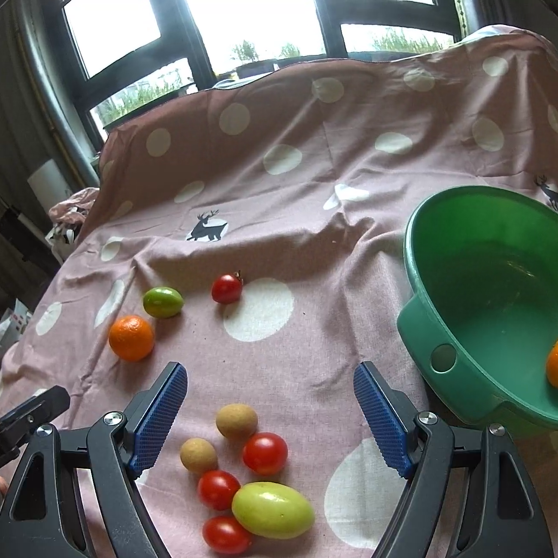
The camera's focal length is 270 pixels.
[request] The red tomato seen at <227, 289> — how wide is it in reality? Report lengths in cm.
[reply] That'd be about 3.1 centimetres.
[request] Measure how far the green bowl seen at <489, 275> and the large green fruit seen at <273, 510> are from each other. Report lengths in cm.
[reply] That's roughly 25.1 centimetres.
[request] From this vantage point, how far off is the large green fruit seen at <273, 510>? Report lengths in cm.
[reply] Somewhere near 10.1 centimetres.
